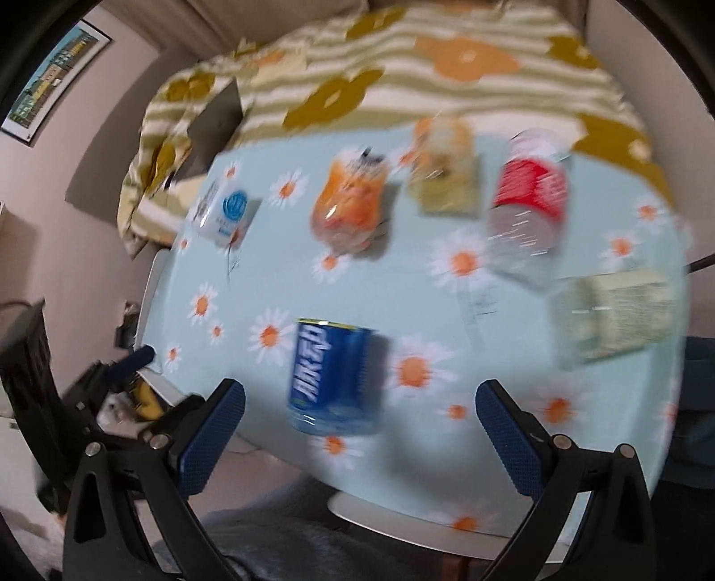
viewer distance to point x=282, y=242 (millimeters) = 303
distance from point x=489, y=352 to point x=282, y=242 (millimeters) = 245
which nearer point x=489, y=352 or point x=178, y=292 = point x=489, y=352
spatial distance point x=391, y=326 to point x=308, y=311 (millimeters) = 86
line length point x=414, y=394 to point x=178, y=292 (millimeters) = 369
